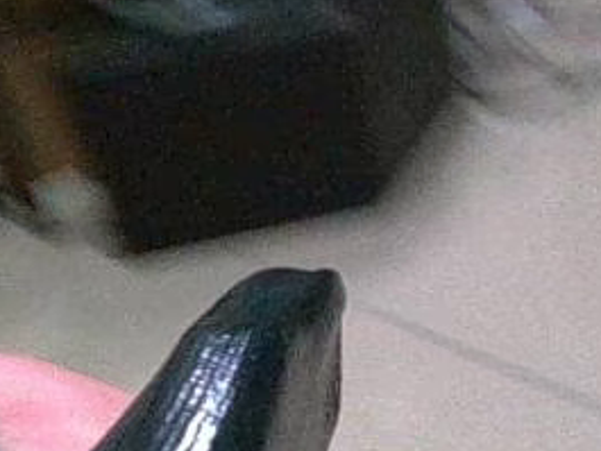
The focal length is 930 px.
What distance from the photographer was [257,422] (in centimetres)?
7.0

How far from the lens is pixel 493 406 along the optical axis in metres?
0.899

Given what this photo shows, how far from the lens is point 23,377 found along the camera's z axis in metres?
0.565

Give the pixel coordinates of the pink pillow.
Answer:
(23, 424)

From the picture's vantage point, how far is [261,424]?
0.070 meters

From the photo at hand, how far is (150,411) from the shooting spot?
0.072 m

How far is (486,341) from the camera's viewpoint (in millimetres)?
966

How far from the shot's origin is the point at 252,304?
0.279ft
